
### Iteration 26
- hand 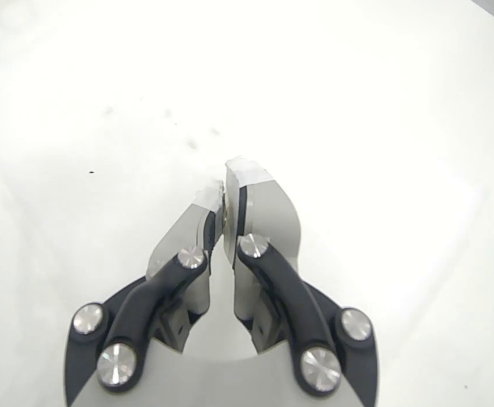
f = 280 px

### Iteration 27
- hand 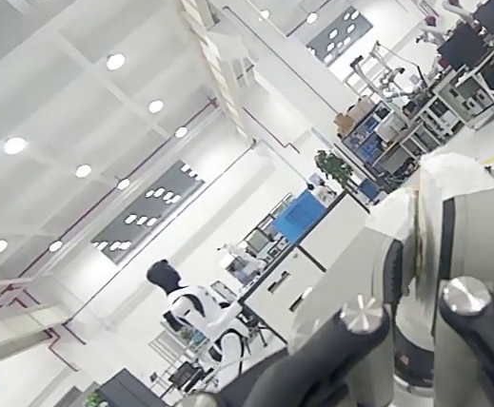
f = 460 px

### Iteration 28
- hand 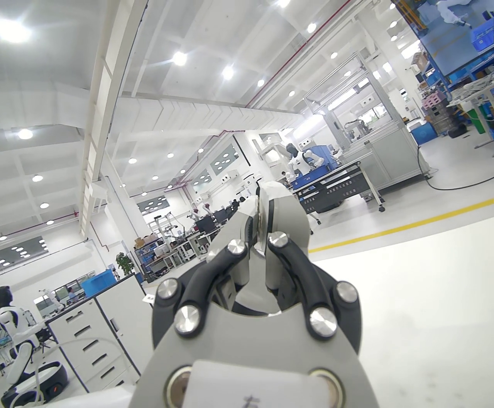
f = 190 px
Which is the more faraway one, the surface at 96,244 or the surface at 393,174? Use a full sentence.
Seen from the camera, of the surface at 96,244 and the surface at 393,174 the further one is the surface at 96,244.
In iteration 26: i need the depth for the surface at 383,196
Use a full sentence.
The photo places the surface at 383,196 at a depth of 7.6 inches.
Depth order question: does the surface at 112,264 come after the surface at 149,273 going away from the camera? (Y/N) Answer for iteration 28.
Y
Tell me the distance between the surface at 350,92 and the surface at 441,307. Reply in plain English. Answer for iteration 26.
Straight-line distance, the surface at 350,92 to the surface at 441,307: 6.1 inches.
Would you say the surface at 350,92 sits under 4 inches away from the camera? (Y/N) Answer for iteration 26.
N
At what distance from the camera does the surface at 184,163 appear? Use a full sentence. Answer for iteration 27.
In camera coordinates, the surface at 184,163 has a depth of 296.4 inches.
